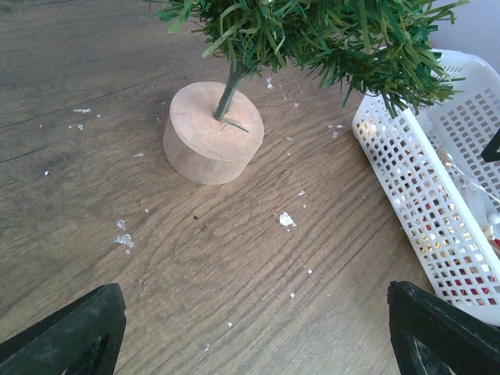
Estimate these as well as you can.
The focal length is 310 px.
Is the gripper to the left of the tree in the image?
Yes
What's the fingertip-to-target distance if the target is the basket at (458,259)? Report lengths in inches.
11.9 inches
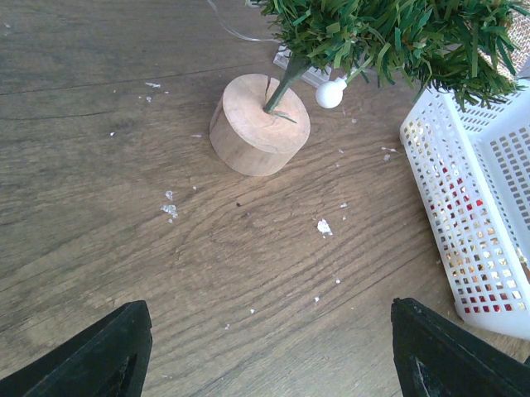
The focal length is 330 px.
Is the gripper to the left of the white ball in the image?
Yes
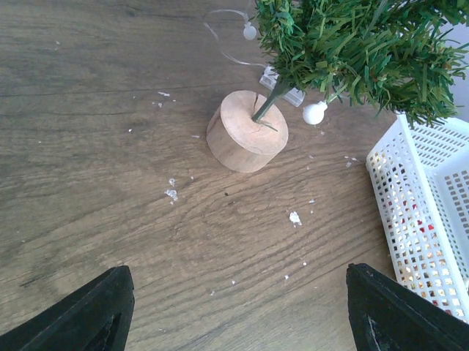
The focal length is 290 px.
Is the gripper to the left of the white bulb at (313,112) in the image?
Yes
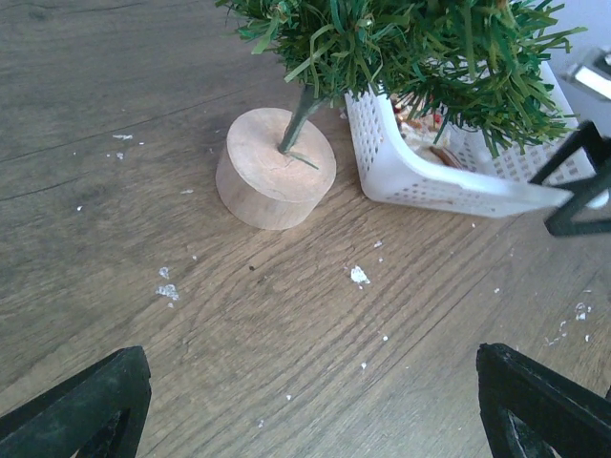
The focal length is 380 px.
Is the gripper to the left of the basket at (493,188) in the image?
Yes
